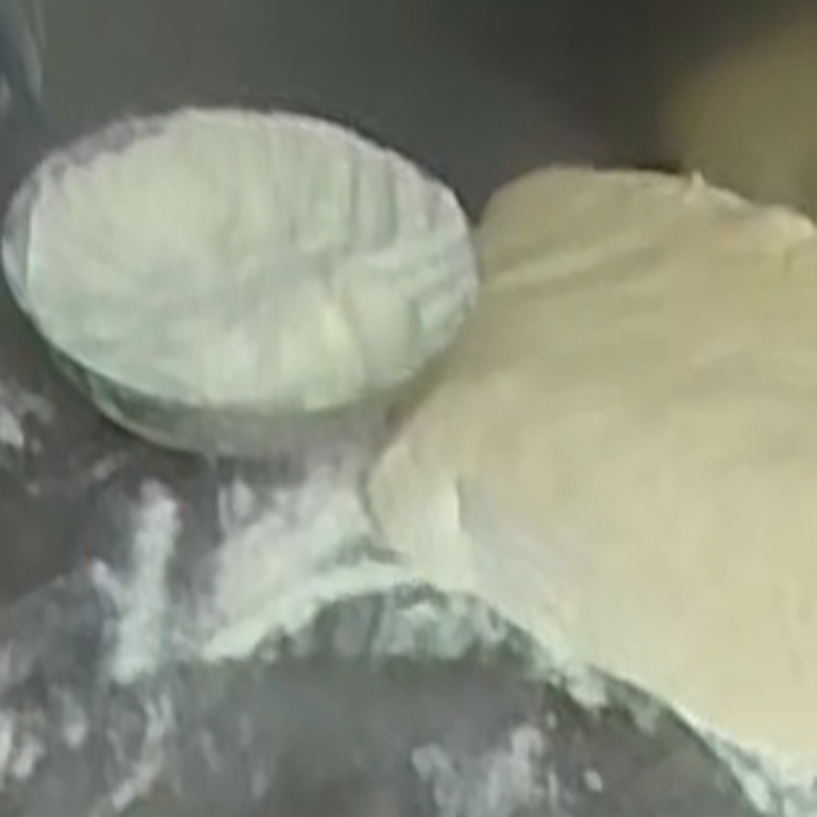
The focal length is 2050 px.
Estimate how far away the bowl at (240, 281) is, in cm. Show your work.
Edge pixels: (5, 281), (477, 281)
True size ≈ 19.5 cm
Size in pixels = 477 − 5 = 472 px
Distance from the camera = focal length × true size ÷ size in pixels = 2050 × 19.5 ÷ 472 = 84.7 cm
